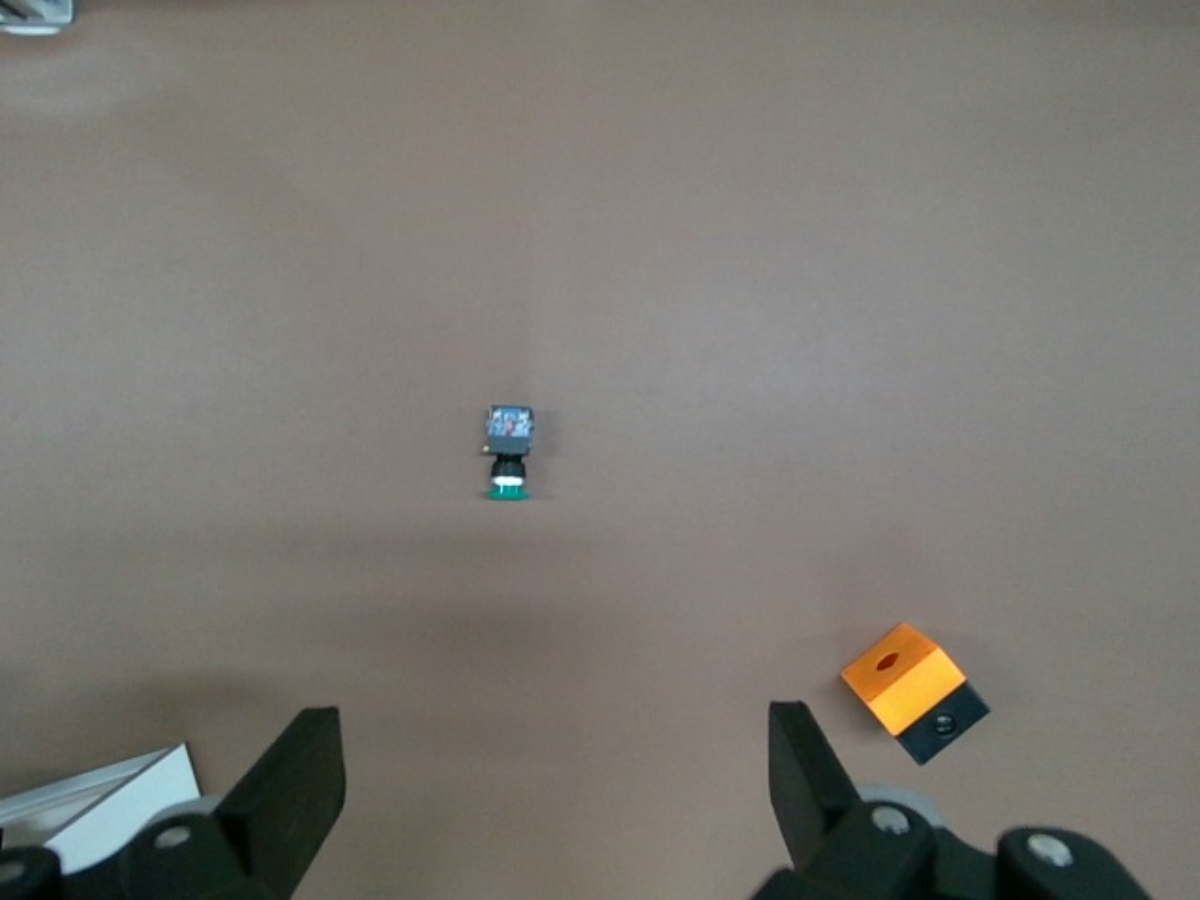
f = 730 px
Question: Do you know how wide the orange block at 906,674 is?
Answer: 6.9 cm

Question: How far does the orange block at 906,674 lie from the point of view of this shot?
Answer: 55.6 cm

